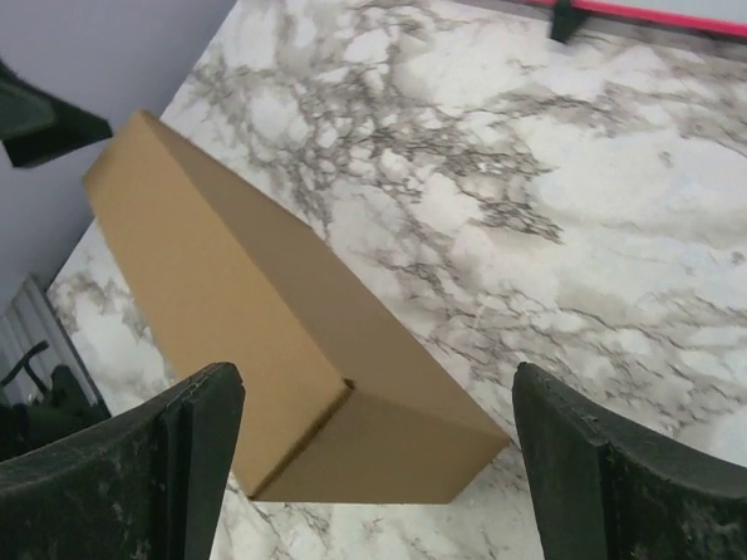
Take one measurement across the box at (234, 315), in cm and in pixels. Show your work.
True size ≈ 28.2 cm
Edge pixels: (93, 166), (413, 503)
Apparent size = √((413 − 93)² + (503 − 166)²) = 465 px
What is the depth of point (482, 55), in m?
0.45
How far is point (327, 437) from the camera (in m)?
0.21
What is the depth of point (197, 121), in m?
0.64
